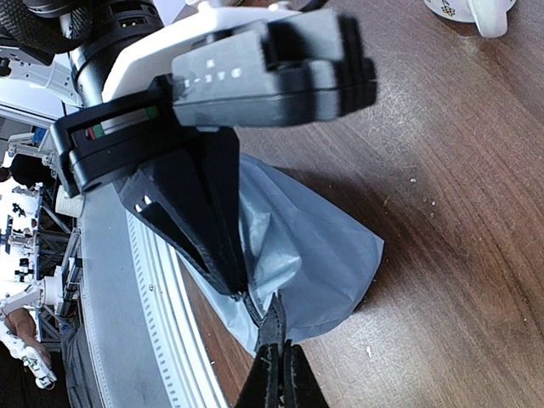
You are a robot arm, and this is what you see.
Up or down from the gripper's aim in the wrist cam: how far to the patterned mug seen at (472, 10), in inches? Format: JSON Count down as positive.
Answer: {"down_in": -5.6}
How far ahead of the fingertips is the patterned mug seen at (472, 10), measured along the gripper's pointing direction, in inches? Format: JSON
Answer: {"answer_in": 3.3}
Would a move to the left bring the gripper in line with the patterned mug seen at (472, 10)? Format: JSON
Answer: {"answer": false}
